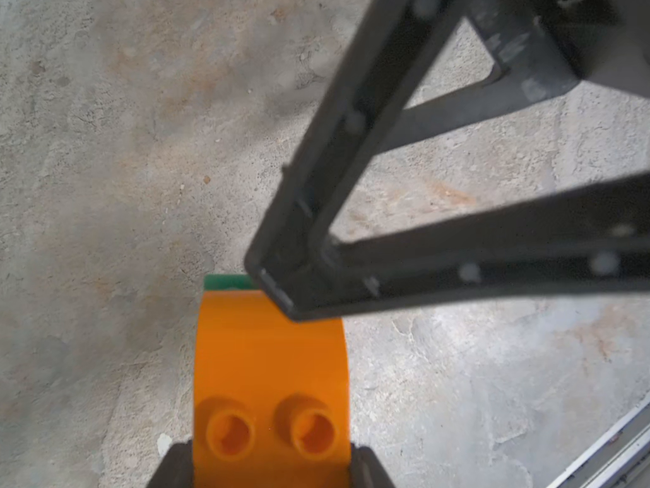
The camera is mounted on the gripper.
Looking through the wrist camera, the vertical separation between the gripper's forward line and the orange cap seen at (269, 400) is 2.7 centimetres up.
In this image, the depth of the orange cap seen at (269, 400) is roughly 7.6 centimetres.
